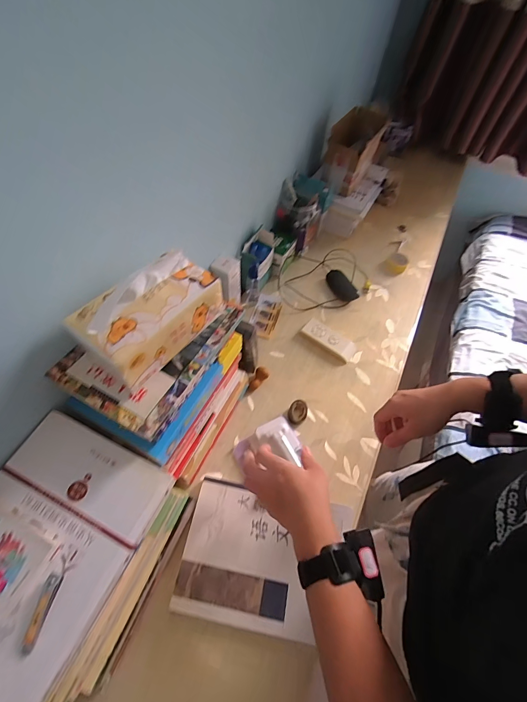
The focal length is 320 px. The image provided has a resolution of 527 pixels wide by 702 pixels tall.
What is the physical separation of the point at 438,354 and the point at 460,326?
0.246 meters

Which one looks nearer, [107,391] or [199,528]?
[107,391]

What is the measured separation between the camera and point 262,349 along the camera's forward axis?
737mm

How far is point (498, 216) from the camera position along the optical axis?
1.409m

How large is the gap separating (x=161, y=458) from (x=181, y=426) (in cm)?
4.5

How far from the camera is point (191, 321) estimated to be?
0.385 m

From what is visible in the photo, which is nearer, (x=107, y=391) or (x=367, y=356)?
(x=107, y=391)

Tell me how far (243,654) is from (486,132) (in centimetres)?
182.6

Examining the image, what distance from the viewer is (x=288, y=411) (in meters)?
0.649

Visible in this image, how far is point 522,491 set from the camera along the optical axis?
0.264m

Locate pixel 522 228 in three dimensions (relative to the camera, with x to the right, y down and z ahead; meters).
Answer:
(1.145, -0.549, 1.414)

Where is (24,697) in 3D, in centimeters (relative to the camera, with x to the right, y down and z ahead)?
(-20.2, 29.2, 28.7)

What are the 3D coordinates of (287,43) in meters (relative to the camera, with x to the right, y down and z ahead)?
(0.079, -1.017, 1.023)

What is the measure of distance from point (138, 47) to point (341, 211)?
716mm

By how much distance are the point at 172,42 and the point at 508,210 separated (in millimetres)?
1439

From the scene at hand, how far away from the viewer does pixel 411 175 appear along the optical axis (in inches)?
47.31

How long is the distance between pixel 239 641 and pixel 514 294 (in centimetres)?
137.1

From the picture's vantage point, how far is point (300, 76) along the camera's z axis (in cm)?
122.4

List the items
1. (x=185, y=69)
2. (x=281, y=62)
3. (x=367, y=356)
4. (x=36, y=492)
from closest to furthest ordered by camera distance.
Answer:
(x=36, y=492), (x=367, y=356), (x=185, y=69), (x=281, y=62)

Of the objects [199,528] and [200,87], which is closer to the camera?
[199,528]

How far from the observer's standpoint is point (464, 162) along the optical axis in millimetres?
1299

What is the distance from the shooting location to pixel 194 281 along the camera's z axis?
0.373 meters

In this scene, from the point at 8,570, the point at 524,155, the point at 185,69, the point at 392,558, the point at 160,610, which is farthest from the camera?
the point at 524,155
